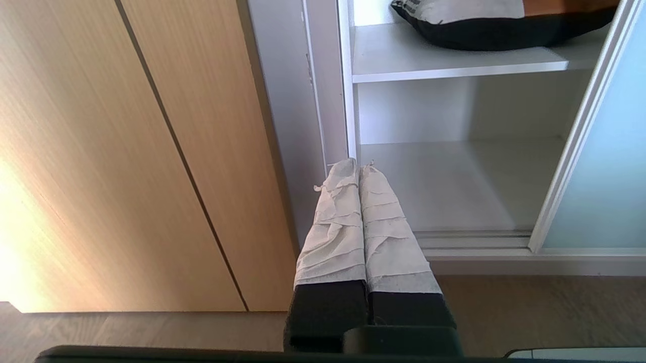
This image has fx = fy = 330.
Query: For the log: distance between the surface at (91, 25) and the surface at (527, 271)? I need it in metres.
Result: 1.004 meters
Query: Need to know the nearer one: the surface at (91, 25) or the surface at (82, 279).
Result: the surface at (91, 25)
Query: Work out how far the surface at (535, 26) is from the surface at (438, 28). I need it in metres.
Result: 0.188 meters
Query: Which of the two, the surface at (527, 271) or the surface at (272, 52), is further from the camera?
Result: the surface at (527, 271)
